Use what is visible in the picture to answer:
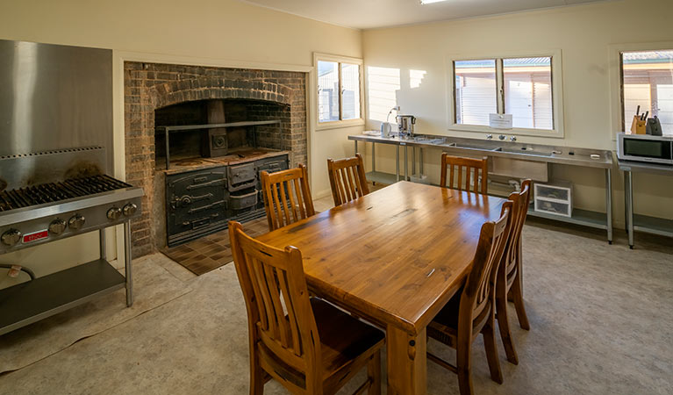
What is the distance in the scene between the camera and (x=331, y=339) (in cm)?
161

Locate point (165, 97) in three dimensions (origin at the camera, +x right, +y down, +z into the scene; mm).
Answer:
(-1652, -962, 3506)

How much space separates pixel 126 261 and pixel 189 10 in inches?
99.0

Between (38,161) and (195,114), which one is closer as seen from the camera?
(38,161)

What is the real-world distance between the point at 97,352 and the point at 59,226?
805 millimetres

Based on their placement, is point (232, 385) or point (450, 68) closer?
point (232, 385)

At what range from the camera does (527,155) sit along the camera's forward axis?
410 cm

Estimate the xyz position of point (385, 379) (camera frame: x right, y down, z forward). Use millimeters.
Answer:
(266, 987, 1969)

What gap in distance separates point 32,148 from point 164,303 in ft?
4.88

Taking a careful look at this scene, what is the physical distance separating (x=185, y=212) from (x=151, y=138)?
2.69ft

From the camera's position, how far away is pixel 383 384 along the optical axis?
1938mm

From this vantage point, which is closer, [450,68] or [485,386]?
[485,386]

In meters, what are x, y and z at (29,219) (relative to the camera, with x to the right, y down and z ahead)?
(-1.75, 0.12, 2.07)

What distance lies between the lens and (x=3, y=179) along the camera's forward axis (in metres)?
2.54

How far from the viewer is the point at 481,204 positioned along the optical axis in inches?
100

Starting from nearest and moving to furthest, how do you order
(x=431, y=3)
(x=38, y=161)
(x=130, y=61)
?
1. (x=38, y=161)
2. (x=130, y=61)
3. (x=431, y=3)

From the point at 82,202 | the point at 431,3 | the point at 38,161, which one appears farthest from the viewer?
the point at 431,3

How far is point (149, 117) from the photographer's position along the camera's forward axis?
3.42 m

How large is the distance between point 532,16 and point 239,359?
15.7 ft

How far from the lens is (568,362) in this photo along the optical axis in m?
2.04

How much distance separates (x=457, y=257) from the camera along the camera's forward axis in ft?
5.67

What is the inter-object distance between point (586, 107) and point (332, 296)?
163 inches

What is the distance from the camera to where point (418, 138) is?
551 centimetres
